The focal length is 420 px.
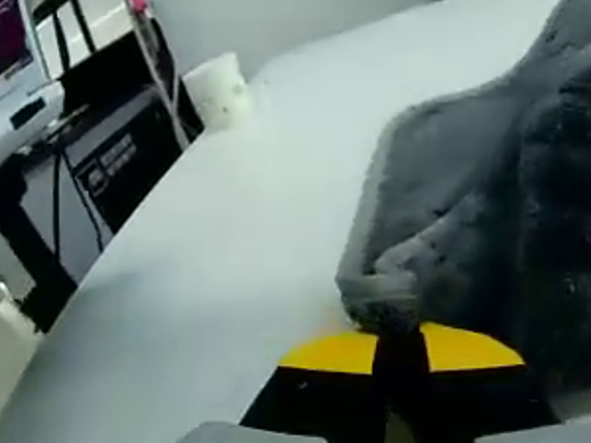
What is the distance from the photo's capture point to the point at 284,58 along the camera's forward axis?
926 millimetres

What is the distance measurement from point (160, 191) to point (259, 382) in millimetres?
316

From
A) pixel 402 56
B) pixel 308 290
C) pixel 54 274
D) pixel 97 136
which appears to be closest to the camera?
pixel 308 290

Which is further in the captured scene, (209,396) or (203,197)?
(203,197)

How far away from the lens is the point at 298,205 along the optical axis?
0.268 meters

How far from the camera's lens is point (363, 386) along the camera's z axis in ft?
0.267

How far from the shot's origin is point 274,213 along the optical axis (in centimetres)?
27.4

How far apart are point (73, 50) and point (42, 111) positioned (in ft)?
12.453

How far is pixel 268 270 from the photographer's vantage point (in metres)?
0.223

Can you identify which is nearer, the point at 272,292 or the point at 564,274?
the point at 564,274

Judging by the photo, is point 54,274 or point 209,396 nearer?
point 209,396

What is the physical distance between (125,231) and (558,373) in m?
0.370

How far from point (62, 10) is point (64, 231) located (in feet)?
7.902

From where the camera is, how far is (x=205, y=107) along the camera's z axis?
52.9cm

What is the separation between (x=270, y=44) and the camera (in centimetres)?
242.7

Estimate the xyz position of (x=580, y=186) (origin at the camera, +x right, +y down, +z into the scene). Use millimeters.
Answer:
(77, -7, 95)

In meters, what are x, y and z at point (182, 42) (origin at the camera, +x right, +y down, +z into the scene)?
(-0.760, -1.073, 2.402)

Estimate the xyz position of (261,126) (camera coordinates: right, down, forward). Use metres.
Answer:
(-0.041, -0.107, 0.474)

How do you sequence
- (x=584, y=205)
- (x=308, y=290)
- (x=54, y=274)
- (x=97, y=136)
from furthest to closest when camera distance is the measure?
(x=97, y=136)
(x=54, y=274)
(x=308, y=290)
(x=584, y=205)

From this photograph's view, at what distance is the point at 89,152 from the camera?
6.108 ft

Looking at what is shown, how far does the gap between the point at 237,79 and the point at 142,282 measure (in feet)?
1.086

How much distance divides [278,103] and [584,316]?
48.8cm

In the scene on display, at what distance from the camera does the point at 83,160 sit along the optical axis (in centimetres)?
180.3
